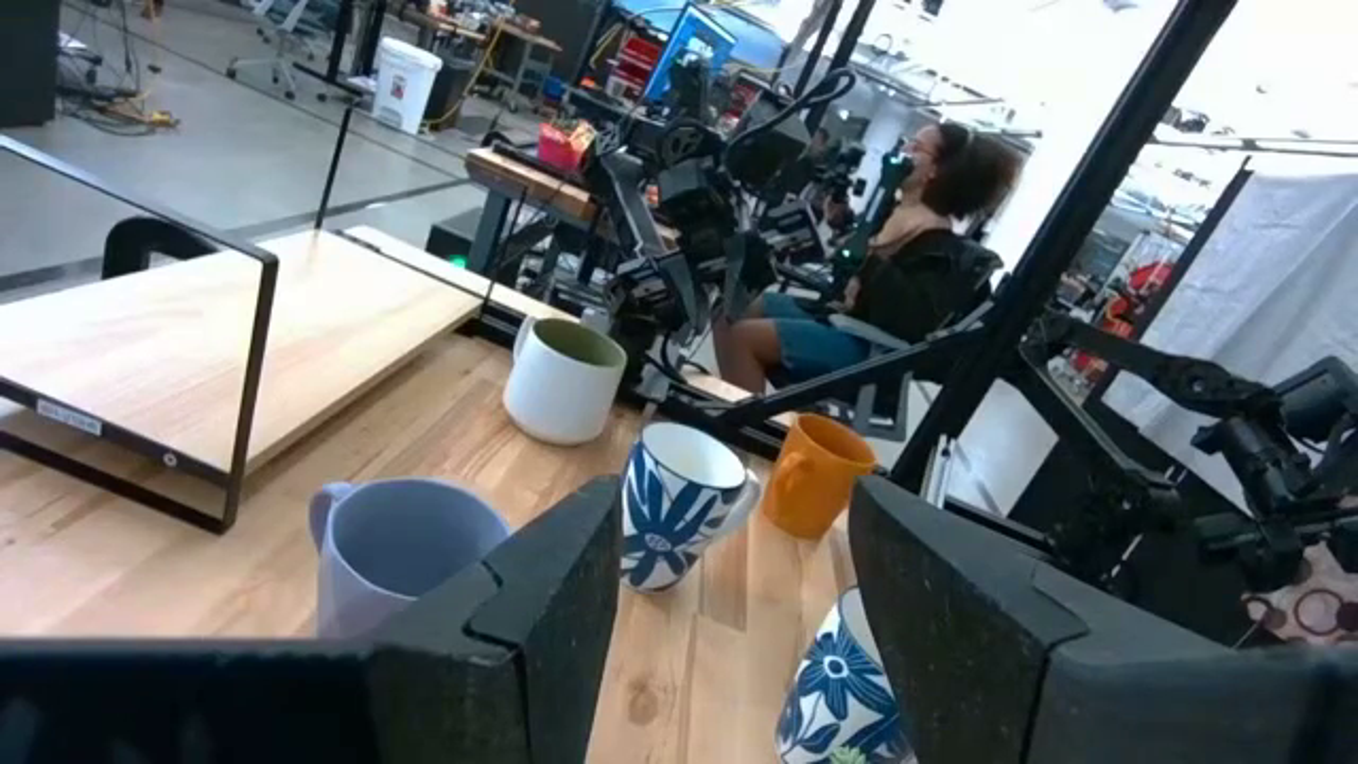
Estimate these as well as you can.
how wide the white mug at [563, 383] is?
~93 millimetres

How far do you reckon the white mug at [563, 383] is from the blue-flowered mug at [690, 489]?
~220 millimetres

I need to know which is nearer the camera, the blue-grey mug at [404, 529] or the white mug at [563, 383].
the blue-grey mug

